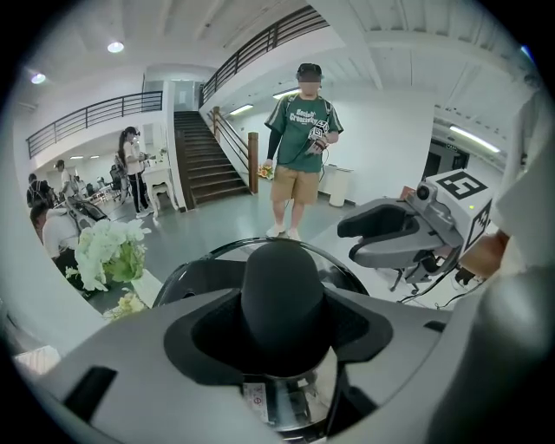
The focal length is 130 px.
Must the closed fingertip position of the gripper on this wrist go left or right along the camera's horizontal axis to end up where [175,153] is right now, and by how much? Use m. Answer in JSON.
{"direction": "left", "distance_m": 1.541}

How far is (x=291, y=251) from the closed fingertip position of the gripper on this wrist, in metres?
0.030

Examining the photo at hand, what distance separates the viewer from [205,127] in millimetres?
3332

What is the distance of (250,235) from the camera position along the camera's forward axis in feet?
5.126

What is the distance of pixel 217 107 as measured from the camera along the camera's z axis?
9.431ft

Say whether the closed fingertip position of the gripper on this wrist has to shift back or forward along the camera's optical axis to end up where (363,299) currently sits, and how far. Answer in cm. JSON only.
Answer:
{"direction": "back", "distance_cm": 3.4}

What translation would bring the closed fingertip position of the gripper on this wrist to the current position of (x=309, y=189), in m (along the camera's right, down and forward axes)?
(0.251, -0.363, 1.018)

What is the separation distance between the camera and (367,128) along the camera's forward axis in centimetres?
182.7

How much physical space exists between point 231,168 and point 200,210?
1.436 m

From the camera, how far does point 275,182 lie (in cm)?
114.4

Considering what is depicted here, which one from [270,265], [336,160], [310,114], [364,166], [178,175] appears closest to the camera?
[270,265]

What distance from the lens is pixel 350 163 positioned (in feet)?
7.525

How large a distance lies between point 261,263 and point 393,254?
0.390 ft

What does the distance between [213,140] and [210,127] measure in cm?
78.8

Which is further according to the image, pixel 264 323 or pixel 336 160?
pixel 336 160

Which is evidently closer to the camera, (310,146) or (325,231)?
(310,146)

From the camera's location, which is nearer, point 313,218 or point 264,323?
point 264,323

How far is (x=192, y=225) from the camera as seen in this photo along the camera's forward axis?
165.8cm

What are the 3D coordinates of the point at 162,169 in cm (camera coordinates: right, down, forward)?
(-184.2, -86.3, 156.8)

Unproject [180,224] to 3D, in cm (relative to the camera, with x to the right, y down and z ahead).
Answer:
(-144.5, -0.3, 165.3)

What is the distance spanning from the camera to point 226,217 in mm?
1888

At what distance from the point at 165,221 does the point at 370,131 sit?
150.21 inches

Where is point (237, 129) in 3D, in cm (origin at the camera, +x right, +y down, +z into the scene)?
(-163.7, -363.7, 426.7)

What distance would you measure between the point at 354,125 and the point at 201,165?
3.272 metres

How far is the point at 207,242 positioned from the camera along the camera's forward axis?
1404 millimetres

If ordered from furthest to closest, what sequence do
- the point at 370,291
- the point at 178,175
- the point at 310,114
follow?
the point at 178,175
the point at 370,291
the point at 310,114

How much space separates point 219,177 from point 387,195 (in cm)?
339.1
